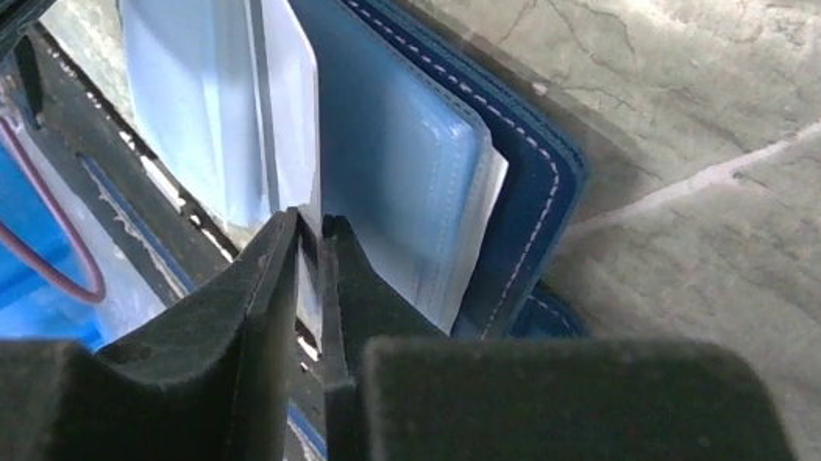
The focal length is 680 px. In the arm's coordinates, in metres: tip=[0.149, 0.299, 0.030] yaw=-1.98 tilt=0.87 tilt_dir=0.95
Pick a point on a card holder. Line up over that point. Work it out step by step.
Card holder: at (504, 150)
Going straight down, the gripper lands at: (372, 189)
Error right in the picture ~ 0.036 m
Error up in the picture ~ 0.038 m
Picture right, in the arm's axes = (cos(yaw), sin(yaw)) = (cos(-1.98), sin(-1.98)) = (-0.398, -0.917)
Picture up, in the arm's axes = (-sin(yaw), cos(yaw)) = (0.917, -0.398)
Move = error right * picture right + error up * picture up = 0.036 * (-0.398, -0.917) + 0.038 * (0.917, -0.398) = (0.021, -0.048) m
New position = tip + move = (0.149, 0.299) + (0.021, -0.048) = (0.170, 0.251) m
Length of the move = sqrt(0.021**2 + (-0.048)**2) = 0.052 m
Lined up to begin with (within 0.02 m)? 0.052 >= 0.02, so no
